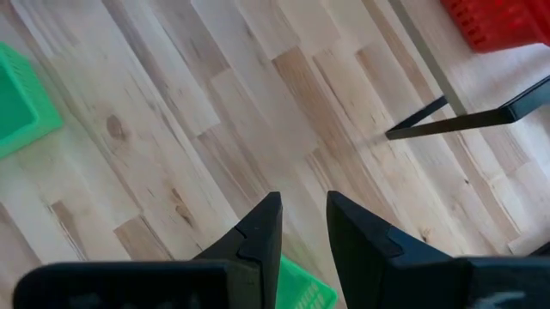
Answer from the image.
Which way along the image's horizontal axis does the green basket at (35, 116) need to go to meet the red basket at (501, 24)? Reply with left or right.
right
The green basket at (35, 116) stays put; to reach it, must the red basket at (501, 24) move farther from the camera or closer to it?
farther
Considering only the image's vertical axis, to reach the red basket at (501, 24), which way does the green basket at (35, 116) need to move?
up
